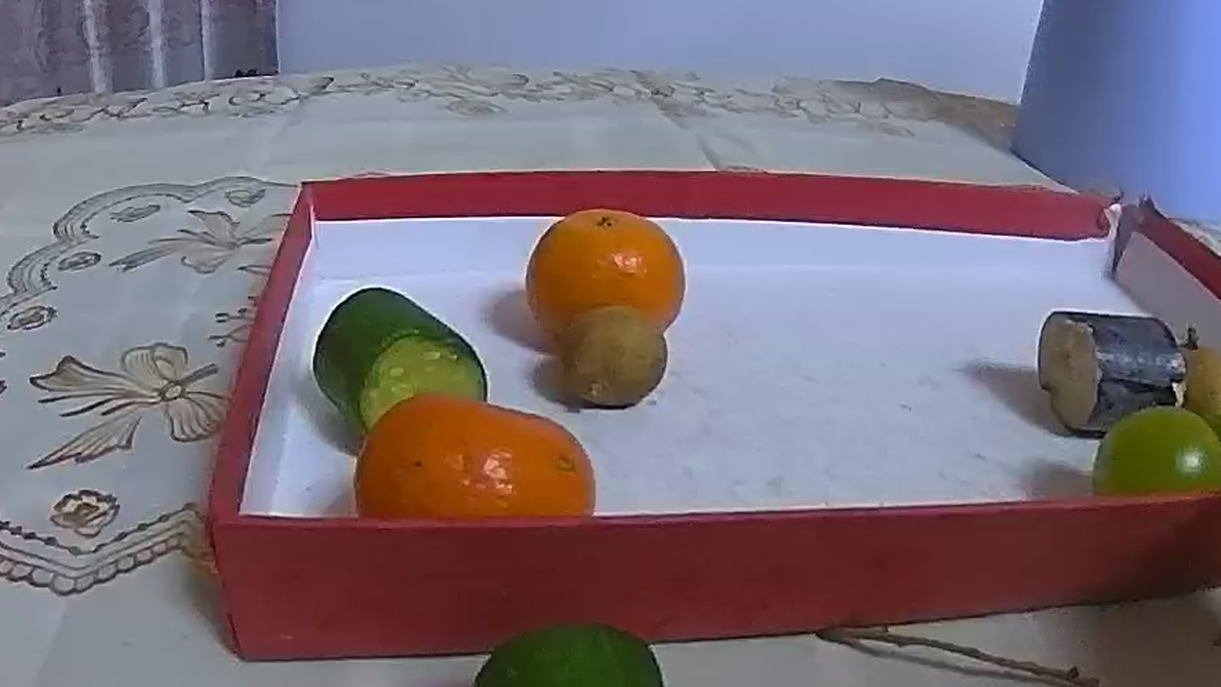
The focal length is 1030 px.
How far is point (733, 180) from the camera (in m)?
0.34
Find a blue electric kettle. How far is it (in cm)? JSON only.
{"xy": [1162, 31], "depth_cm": 45.0}
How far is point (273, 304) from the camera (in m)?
0.25
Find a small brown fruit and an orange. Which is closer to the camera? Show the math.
Small brown fruit: at (610, 348), depth ≈ 25.3 cm
Orange: at (442, 454), depth ≈ 18.0 cm
Compare the depths: 18.0 < 25.3
Closer: orange
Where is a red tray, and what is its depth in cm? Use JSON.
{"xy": [871, 273], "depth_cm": 35.4}
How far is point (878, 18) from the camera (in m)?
1.04
